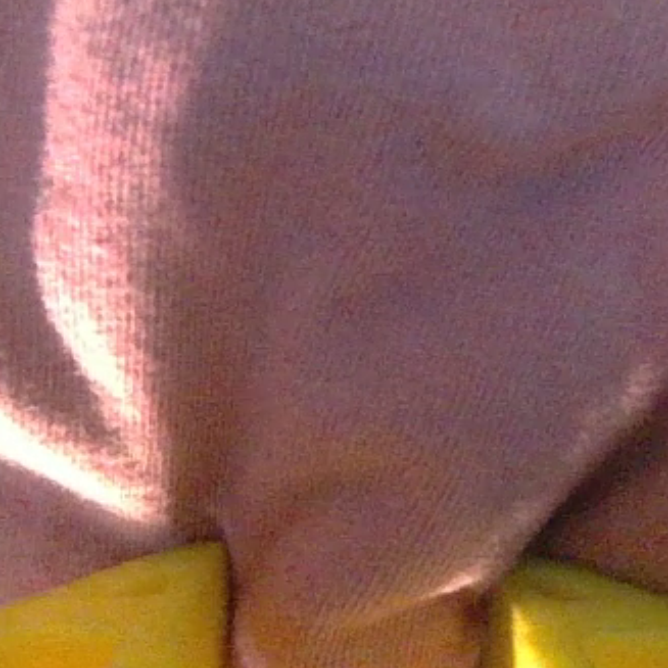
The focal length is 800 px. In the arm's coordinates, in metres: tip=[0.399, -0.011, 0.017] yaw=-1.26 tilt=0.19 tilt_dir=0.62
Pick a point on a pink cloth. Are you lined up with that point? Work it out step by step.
Pink cloth: at (274, 180)
Where the gripper would land: (351, 589)
Offset right in the image ≈ -0.007 m
Offset up in the image ≈ 0.048 m
Image right, in the arm's axes = (cos(yaw), sin(yaw)) = (cos(-1.26), sin(-1.26)) = (0.306, -0.952)
Image up, in the arm's axes = (-sin(yaw), cos(yaw)) = (0.952, 0.306)
Move = offset right * image right + offset up * image up = -0.007 * (0.306, -0.952) + 0.048 * (0.952, 0.306) = (0.044, 0.021) m
New position = tip + move = (0.399, -0.011) + (0.044, 0.021) = (0.443, 0.010) m
Length of the move = sqrt(0.044^2 + 0.021^2) = 0.049 m
Lined up (within 0.02 m)? 0.049 >= 0.02, so no
